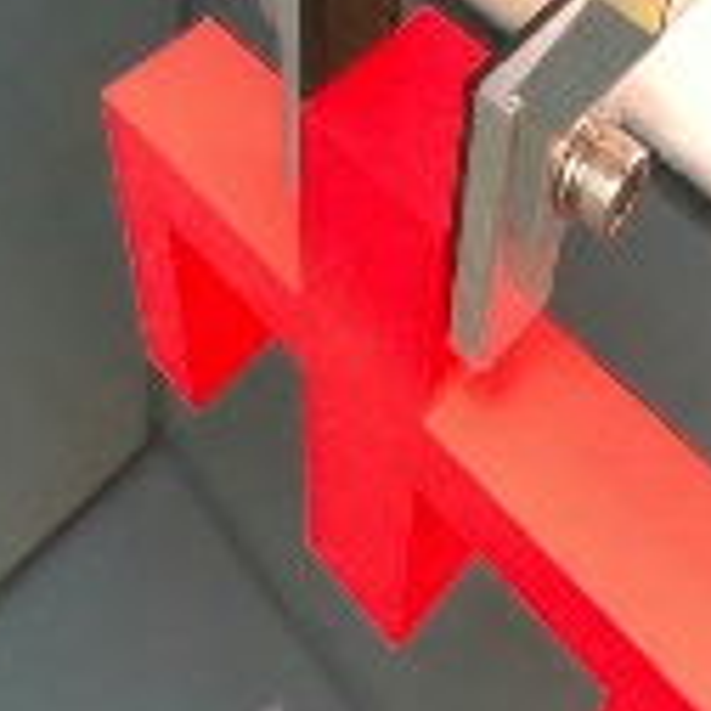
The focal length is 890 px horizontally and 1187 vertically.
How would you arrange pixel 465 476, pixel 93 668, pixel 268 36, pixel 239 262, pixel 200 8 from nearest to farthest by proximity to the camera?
pixel 465 476 < pixel 239 262 < pixel 93 668 < pixel 268 36 < pixel 200 8

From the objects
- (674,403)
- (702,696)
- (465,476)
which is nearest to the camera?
(702,696)

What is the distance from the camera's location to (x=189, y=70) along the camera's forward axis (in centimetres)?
20.5

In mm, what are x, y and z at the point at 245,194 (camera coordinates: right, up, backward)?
(-23, 25, -187)

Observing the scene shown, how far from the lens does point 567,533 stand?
0.489 feet

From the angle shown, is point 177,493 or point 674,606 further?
point 177,493

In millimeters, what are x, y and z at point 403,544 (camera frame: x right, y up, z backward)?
(10, -30, -185)

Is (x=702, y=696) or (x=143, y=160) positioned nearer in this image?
(x=702, y=696)

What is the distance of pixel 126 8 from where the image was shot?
16.83 inches

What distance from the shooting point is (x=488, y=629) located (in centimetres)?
35.3

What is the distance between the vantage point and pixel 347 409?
0.18 m

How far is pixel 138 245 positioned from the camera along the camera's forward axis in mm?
223

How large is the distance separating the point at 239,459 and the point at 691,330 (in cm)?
20.7

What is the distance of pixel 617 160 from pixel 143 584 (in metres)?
0.34

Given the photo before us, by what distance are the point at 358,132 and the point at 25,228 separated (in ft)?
0.99

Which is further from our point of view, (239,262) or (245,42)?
(245,42)

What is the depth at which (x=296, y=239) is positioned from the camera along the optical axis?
0.18 meters

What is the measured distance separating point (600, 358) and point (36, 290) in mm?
252

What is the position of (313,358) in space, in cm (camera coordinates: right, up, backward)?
(-0.8, -0.1, -17.9)

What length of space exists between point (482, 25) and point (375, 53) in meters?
0.24

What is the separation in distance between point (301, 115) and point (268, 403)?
26.6cm

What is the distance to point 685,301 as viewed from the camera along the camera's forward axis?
1.060 feet

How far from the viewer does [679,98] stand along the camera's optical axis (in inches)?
13.58
